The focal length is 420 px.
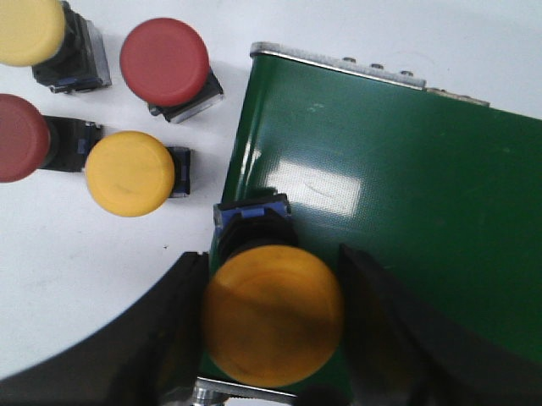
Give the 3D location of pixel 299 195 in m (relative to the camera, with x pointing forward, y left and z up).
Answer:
(0.192, -0.013, -0.005)

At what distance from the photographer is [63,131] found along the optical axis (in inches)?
8.44

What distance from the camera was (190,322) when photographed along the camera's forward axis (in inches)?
3.22

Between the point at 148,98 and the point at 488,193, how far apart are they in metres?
0.161

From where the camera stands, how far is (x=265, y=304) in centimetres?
10.5

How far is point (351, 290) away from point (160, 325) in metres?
0.046

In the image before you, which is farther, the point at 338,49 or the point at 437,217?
the point at 338,49

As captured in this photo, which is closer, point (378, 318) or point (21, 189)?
point (378, 318)

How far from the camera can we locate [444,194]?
0.642ft

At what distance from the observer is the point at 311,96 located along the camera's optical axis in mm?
190

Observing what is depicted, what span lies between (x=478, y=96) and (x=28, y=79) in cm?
27.5

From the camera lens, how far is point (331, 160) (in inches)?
7.57

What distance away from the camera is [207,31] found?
25.5cm

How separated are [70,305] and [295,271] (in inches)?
8.19

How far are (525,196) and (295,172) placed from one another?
0.109 meters

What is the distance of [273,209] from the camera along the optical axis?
0.154m

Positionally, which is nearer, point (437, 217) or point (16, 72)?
point (437, 217)

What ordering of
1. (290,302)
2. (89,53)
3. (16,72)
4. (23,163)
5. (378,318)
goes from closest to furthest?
(378,318)
(290,302)
(23,163)
(89,53)
(16,72)

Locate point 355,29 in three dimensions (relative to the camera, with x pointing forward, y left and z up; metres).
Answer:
(0.261, -0.052, 0.097)

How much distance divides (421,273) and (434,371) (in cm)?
14.4

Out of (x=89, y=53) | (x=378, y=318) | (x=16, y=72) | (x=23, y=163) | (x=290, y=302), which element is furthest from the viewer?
(x=16, y=72)

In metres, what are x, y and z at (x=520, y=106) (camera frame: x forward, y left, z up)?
(0.268, -0.158, 0.051)

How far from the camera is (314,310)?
105mm
